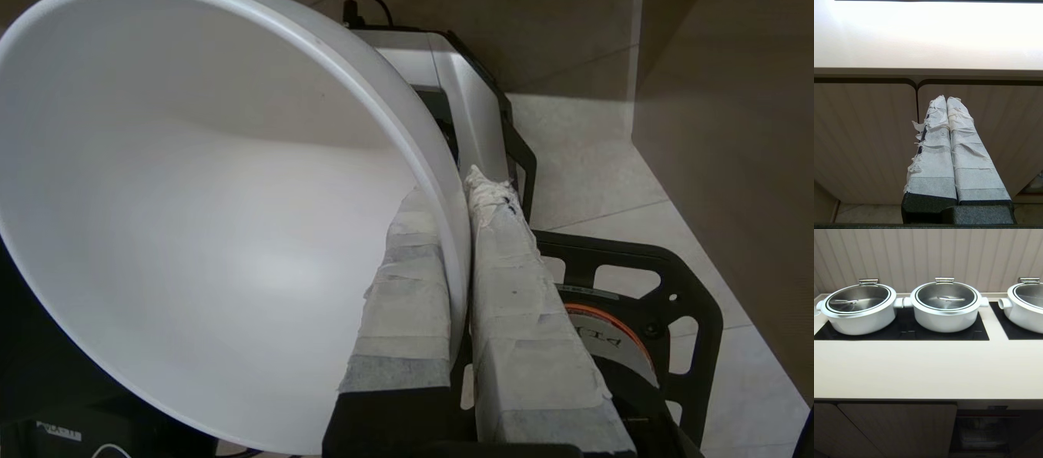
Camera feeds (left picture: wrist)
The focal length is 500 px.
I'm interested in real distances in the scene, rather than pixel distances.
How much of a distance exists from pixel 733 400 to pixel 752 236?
1.002m

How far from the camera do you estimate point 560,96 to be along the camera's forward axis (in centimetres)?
101.0

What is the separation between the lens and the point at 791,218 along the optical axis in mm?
295

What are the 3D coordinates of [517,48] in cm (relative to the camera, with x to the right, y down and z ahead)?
(22.5, -36.6, 99.9)

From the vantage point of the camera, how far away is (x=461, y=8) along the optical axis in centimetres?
100.2

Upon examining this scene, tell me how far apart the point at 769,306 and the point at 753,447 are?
1.130 m

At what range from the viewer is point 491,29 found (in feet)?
3.280

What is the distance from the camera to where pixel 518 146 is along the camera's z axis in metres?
0.872

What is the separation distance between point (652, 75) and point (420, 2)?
1.624 ft

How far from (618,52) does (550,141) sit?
215 millimetres

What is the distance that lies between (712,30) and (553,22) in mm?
550

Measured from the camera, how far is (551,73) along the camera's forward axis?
999 millimetres

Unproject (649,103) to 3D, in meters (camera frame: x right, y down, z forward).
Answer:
(0.396, -0.205, 0.800)

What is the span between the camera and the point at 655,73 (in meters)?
0.747

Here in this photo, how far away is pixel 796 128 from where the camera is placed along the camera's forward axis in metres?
0.291

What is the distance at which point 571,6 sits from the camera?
945 mm

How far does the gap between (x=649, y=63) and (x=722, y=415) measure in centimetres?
86.0

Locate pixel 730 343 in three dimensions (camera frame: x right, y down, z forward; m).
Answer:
(0.713, 0.253, 1.078)
